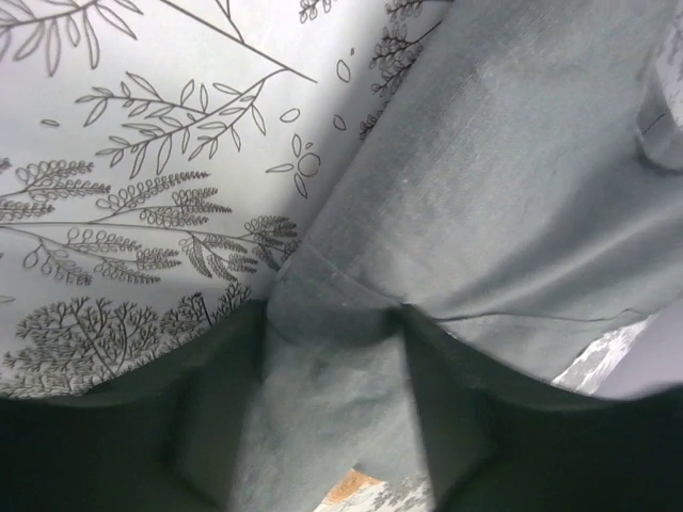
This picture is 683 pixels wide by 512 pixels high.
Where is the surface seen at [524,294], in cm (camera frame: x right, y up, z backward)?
(9.5, -1.7, -20.6)

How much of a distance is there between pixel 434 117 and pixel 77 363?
13.2 cm

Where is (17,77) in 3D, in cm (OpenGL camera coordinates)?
(-6.3, 3.6, -8.2)

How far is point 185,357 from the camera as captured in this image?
0.300 feet

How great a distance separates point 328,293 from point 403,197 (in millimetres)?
41

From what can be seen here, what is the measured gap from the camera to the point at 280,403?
0.157 metres

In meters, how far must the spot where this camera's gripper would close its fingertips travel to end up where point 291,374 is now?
0.028

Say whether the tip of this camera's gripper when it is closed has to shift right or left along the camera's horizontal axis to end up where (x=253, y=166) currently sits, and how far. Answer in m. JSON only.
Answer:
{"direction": "left", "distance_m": 0.022}

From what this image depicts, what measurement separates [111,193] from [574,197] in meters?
0.193

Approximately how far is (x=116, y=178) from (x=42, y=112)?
0.021 meters

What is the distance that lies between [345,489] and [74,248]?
265mm

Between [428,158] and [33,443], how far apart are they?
0.122 m

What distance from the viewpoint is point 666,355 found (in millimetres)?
713

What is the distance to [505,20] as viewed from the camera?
5.09 inches

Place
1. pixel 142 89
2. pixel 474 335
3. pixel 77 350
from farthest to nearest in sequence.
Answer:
pixel 474 335 > pixel 77 350 > pixel 142 89

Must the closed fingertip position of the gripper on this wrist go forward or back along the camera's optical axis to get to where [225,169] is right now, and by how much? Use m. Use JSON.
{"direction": "back", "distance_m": 0.032}

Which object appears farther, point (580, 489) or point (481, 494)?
point (481, 494)

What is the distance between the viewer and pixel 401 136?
5.20 inches

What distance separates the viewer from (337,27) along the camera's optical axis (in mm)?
114

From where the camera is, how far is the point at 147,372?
83 millimetres

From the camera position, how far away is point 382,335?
0.514 feet

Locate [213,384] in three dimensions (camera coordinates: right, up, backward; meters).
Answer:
(-0.027, -0.028, -0.095)

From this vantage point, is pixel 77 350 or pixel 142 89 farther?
pixel 77 350

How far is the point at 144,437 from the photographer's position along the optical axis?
6.1cm

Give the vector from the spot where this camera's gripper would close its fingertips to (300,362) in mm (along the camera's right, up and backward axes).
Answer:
(-11, -19, -3)

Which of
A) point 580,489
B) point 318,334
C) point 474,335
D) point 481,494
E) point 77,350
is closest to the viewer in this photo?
point 580,489

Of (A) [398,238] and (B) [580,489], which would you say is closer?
(B) [580,489]
